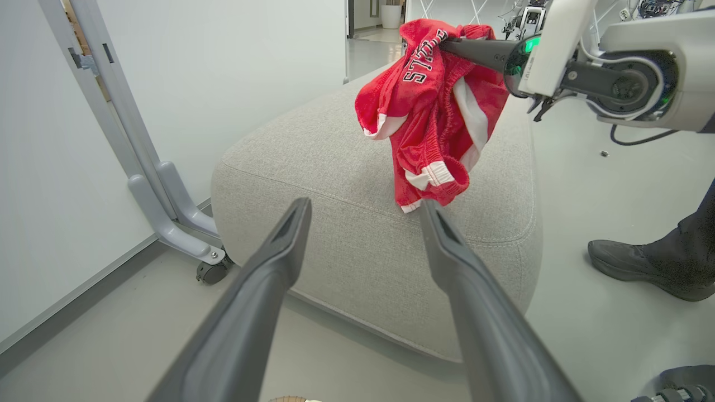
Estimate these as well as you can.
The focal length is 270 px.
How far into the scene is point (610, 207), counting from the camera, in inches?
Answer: 36.5
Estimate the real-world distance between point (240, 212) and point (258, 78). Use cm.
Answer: 58.0
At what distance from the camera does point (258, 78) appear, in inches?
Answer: 34.2
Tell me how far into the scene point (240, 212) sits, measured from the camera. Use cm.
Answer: 46.1
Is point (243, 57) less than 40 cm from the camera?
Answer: No.
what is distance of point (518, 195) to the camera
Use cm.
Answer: 38.1
